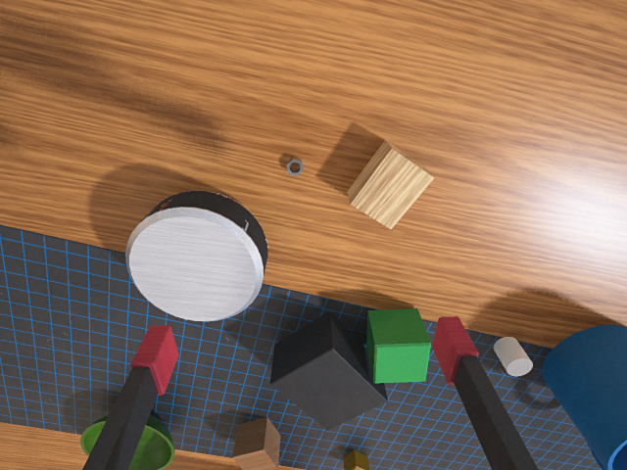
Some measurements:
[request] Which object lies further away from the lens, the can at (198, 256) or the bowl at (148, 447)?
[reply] Farther: the bowl
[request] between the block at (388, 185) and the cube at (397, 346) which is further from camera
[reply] My answer is the cube.
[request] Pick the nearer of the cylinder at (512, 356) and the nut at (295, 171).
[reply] The nut is closer.
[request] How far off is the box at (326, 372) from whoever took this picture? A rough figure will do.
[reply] Somewhere near 25 cm.
